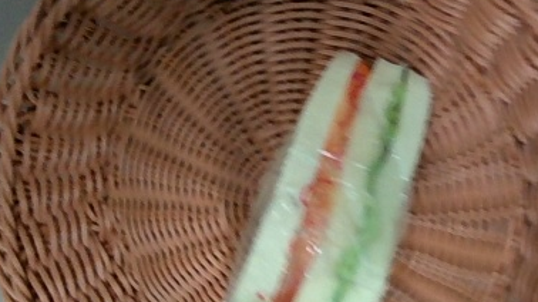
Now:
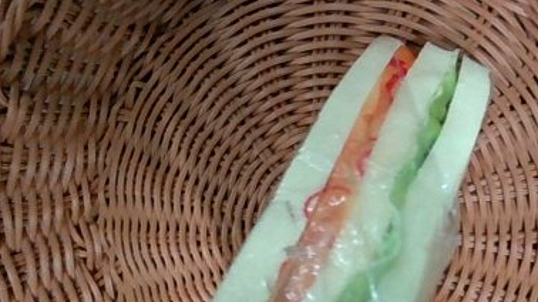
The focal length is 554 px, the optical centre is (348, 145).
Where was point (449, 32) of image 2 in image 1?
[395, 46]
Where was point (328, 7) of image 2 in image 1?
[297, 25]
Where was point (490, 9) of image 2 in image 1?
[428, 28]
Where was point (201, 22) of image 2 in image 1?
[194, 36]
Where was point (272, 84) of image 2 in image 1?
[252, 88]
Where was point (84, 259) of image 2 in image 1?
[96, 233]
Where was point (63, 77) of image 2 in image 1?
[81, 81]
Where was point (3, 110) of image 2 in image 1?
[33, 107]
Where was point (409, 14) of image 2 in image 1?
[362, 32]
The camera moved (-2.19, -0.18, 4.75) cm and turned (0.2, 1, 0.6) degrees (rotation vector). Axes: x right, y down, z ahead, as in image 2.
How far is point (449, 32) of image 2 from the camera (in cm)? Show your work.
Match in image 1: (395, 46)
Lens distortion: small
With the camera's turn undone = (395, 46) rotated by (-0.2, -1, -0.6) degrees = (384, 48)
Disparity in x = 384 − 449 = -65 px
Pixels from centre = 384 − 348 = 36 px
Depth = (focal length × move right − pixels from centre × move ahead) / disparity = (554 × (-2.19) − 36 × 4.75) / (-65) = (-1213.26 − 171) / (-65) = -1384.26 / (-65) = 21.3 cm
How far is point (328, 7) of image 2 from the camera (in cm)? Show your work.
Match in image 1: (297, 25)
Lens distortion: small
With the camera's turn undone = (297, 25) rotated by (-0.2, -1, -0.6) degrees = (286, 27)
Disparity in x = 286 − 328 = -42 px
Pixels from centre = 286 − 348 = -62 px
Depth = (focal length × move right − pixels from centre × move ahead) / disparity = (554 × (-2.19) − (-62) × 4.75) / (-42) = (-1213.26 − (-294.5)) / (-42) = -918.76 / (-42) = 21.9 cm
